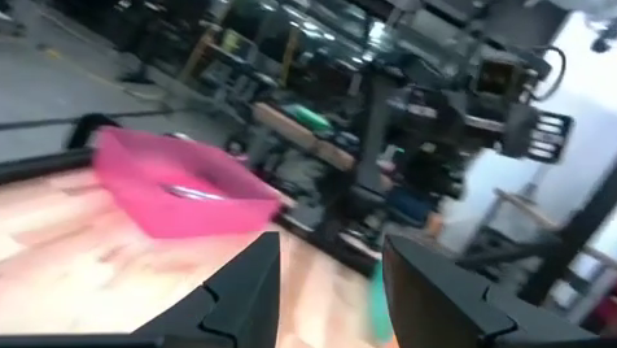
2.2 metres — is the spot at x=572, y=4 closer than that to the camera? Return a boolean. Answer: False
How far away does the spot at x=458, y=343 sit from the point where this was shot? Answer: 0.07 metres.
Is the spot at x=493, y=231 nearer than 2 metres to the camera or not? Return a boolean. Answer: False
